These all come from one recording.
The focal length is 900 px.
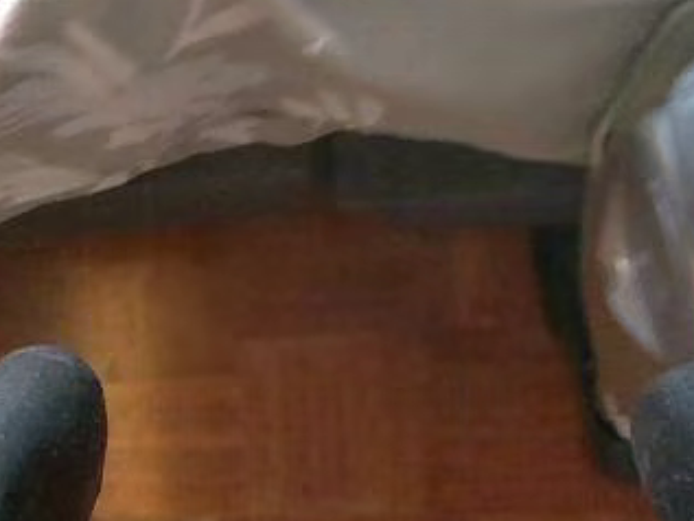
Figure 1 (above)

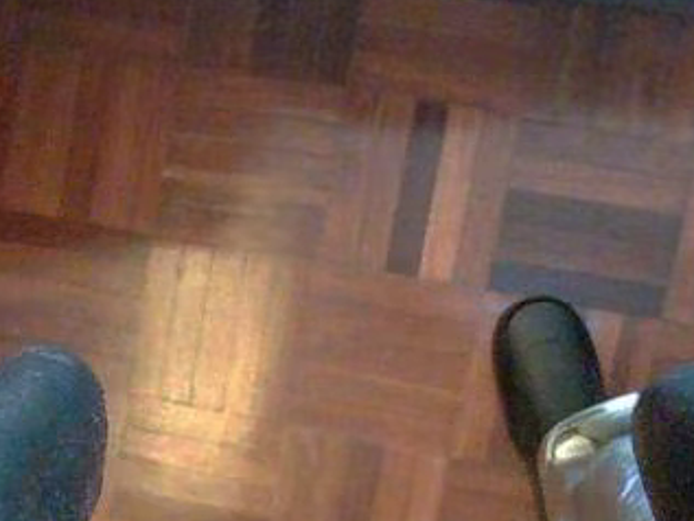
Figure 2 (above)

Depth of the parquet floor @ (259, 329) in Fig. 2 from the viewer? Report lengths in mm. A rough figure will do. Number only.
676
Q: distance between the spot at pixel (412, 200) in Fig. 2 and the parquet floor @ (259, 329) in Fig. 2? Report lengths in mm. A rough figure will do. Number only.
150
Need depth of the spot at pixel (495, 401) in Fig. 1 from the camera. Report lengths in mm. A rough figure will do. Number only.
611
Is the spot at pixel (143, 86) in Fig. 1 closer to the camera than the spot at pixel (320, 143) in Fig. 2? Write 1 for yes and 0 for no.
1
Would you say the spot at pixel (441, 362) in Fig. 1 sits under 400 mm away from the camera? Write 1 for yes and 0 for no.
0
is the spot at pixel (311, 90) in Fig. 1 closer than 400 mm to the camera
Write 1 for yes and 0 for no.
1
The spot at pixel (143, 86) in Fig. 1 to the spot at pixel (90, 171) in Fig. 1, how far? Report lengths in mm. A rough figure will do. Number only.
81
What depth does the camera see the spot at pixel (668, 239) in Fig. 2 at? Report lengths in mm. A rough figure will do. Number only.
653
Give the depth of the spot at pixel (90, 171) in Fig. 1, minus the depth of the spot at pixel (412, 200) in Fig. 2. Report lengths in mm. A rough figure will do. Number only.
-363
